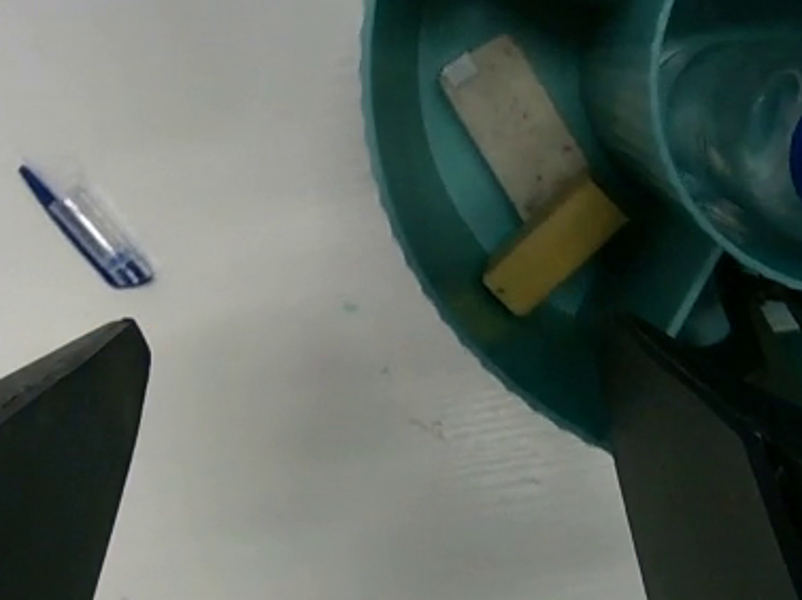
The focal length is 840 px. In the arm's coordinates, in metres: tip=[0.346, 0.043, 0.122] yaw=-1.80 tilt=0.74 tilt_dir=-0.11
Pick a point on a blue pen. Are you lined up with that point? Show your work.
Blue pen: at (77, 211)
Where the gripper would land if lowered vertically: (420, 248)
Offset right in the image ≈ -0.103 m
Offset up in the image ≈ 0.011 m
Image right, in the arm's axes = (cos(yaw), sin(yaw)) = (cos(-1.80), sin(-1.80)) = (-0.227, -0.974)
Image up, in the arm's axes = (-sin(yaw), cos(yaw)) = (0.974, -0.227)
Move = offset right * image right + offset up * image up = -0.103 * (-0.227, -0.974) + 0.011 * (0.974, -0.227) = (0.034, 0.098) m
Goal = tip + move = (0.346, 0.043) + (0.034, 0.098) = (0.380, 0.141) m
Length of the move = sqrt(0.034^2 + 0.098^2) = 0.104 m
Lined up (within 0.02 m)? 0.104 >= 0.02, so no
